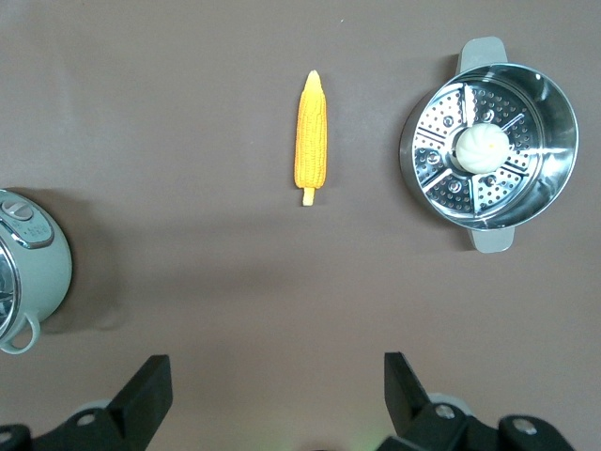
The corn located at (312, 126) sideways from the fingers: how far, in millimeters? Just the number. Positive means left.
-29
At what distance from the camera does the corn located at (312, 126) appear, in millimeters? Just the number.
553
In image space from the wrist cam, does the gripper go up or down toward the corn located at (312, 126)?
up
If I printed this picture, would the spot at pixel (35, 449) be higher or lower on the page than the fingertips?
lower
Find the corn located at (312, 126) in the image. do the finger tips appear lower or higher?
lower
